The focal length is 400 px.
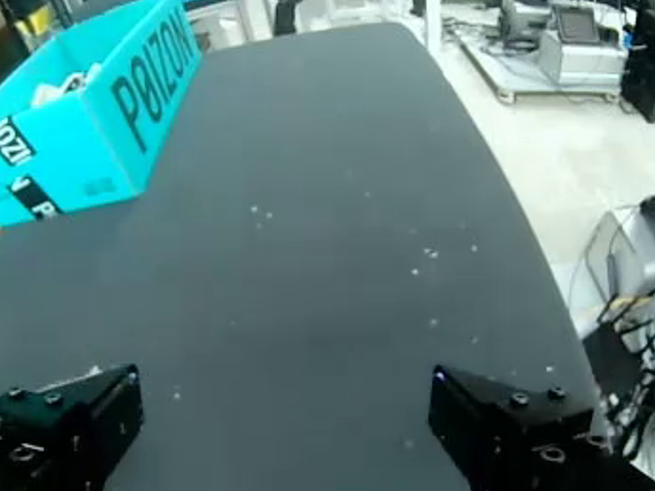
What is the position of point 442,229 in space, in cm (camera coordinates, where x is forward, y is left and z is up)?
(35.6, -10.5, 1.4)

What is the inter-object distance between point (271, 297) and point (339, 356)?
8.0 centimetres

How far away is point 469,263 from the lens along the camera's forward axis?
330mm

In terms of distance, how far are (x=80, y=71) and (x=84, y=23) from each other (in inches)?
4.25

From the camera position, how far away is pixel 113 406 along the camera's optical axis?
83 mm

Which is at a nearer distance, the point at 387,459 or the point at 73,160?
the point at 387,459

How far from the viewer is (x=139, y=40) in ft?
1.455

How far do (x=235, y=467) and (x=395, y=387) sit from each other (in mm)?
126

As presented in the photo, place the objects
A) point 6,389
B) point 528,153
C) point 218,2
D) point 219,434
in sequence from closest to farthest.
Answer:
point 219,434 < point 6,389 < point 218,2 < point 528,153

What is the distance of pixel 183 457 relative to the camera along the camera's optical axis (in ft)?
0.829

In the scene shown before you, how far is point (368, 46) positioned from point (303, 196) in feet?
1.207

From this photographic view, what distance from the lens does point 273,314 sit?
323 mm

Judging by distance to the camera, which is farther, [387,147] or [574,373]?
[387,147]

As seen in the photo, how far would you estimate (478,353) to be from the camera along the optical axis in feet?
0.915

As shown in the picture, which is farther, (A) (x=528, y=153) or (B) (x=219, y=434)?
(A) (x=528, y=153)

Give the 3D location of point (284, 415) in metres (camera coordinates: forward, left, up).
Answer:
(0.268, 0.028, -0.122)

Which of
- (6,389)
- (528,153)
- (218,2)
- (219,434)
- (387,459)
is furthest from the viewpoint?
(528,153)

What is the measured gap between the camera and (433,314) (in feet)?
0.999

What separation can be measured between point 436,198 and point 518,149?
134.4 centimetres

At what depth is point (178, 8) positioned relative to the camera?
0.573 meters

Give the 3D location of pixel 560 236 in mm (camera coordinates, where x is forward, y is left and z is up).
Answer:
(1194, -788, 23)

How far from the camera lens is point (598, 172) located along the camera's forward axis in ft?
4.441

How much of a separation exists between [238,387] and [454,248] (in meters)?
0.212
